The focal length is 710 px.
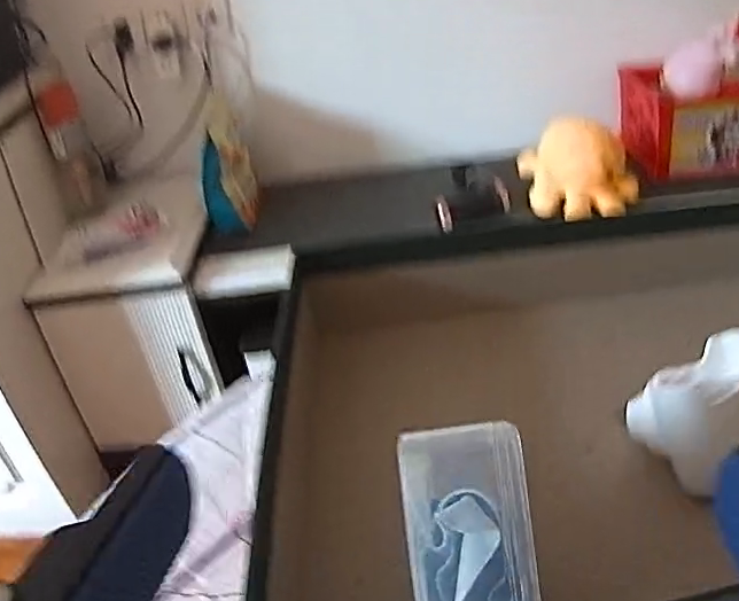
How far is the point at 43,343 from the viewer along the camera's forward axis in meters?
1.128

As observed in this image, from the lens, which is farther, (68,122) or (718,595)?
(68,122)

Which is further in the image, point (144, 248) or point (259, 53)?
point (259, 53)

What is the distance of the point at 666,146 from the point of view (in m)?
1.141

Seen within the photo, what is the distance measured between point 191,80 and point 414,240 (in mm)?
1027

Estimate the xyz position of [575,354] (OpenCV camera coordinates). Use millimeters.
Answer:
(102, 28, 341)

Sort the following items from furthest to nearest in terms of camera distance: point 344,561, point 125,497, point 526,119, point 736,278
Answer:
point 526,119 > point 736,278 > point 344,561 > point 125,497

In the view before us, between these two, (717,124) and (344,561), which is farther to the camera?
(717,124)

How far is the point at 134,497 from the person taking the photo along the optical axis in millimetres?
97

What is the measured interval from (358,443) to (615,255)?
0.566ft

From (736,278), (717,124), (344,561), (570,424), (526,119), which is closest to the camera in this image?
(344,561)

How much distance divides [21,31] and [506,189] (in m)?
0.971

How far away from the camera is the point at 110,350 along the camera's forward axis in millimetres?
1132

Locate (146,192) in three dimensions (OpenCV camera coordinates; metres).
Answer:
(-0.424, -0.198, 1.279)

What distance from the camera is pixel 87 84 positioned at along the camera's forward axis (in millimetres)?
1246

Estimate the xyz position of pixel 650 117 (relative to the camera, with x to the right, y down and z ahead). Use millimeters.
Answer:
(497, -325, 1162)

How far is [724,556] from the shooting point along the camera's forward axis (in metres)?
0.227

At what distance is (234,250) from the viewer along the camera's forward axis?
1166 mm

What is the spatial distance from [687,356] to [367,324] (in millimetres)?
169

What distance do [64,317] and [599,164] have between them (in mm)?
904

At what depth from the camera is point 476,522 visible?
174 millimetres

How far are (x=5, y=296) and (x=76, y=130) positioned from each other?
359mm

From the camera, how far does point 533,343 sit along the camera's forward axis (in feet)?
1.162
